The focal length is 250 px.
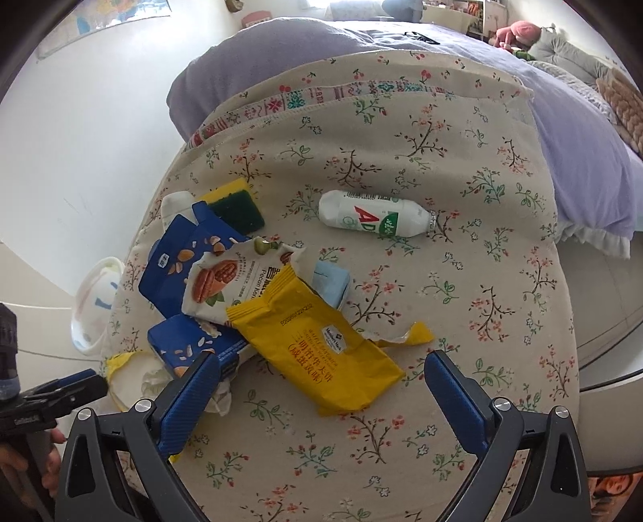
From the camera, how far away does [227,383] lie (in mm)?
178

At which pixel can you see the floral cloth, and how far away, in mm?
(462, 168), 199 mm

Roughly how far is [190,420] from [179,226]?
17.3 centimetres

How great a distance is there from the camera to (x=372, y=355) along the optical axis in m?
0.18

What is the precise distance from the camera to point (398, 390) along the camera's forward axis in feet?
0.60

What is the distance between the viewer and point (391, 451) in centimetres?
15.9

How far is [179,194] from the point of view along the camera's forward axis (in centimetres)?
19.8

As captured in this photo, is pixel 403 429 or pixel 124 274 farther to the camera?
pixel 124 274

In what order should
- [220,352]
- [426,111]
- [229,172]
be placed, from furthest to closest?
[229,172]
[426,111]
[220,352]

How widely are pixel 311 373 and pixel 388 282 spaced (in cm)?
11.3

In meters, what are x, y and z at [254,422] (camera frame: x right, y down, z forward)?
(-0.059, 0.121, 0.184)

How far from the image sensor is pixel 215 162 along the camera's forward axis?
264mm

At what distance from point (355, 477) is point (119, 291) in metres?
0.37

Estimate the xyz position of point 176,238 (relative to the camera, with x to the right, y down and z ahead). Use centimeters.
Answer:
(-13.2, -3.9, 19.1)

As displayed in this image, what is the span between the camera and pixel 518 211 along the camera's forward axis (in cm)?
19.3

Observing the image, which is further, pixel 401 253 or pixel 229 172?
pixel 229 172

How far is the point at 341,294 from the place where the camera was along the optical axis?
196mm

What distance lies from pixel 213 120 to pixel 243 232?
15.0 cm
